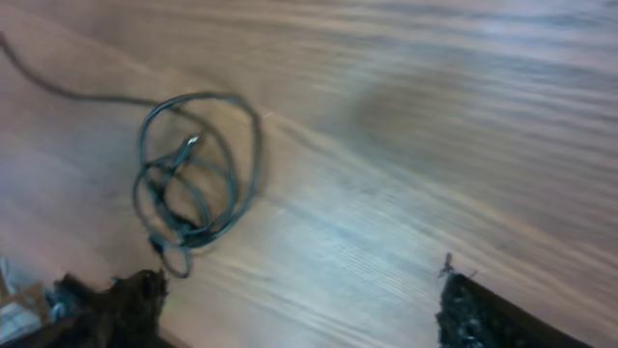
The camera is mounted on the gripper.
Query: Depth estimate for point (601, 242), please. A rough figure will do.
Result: 0.20 m
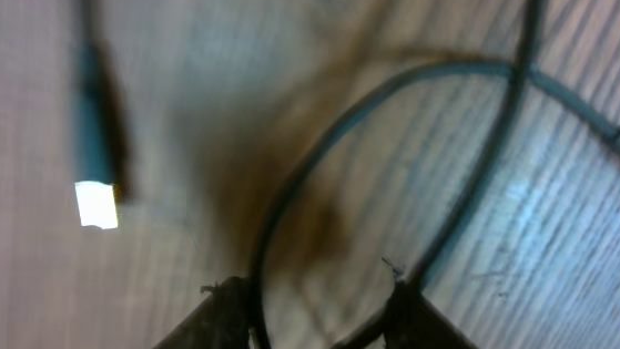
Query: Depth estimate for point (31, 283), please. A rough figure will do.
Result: 0.13 m
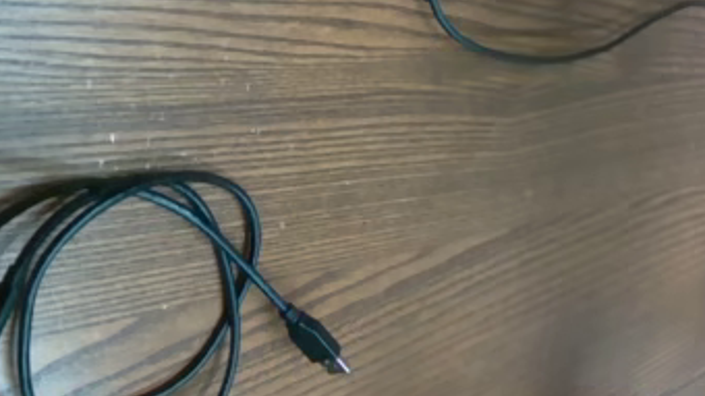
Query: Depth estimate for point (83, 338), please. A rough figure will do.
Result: 0.26 m
